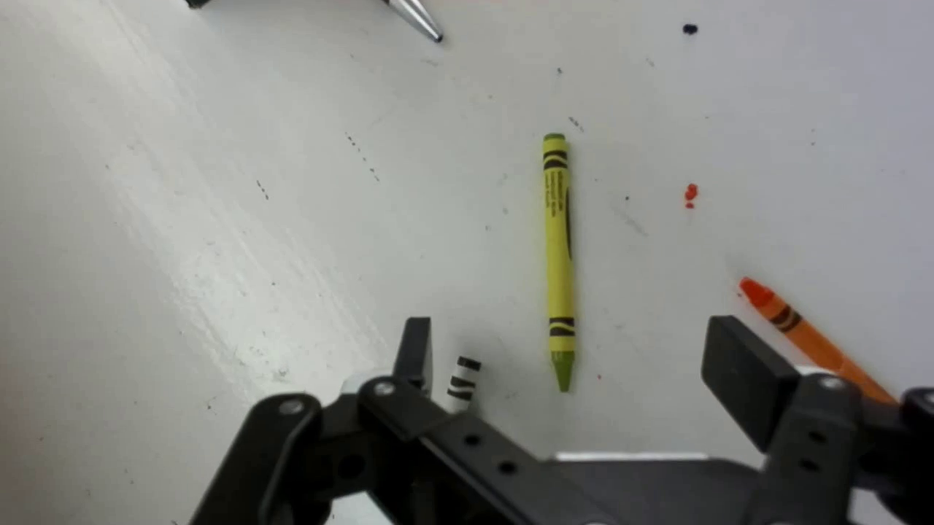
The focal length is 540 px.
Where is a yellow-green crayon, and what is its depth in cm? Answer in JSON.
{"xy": [556, 144], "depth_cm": 19.0}
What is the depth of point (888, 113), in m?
0.194
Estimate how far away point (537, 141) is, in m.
0.198
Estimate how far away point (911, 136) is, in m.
0.192
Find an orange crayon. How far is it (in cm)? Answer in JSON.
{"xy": [792, 325], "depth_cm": 17.9}
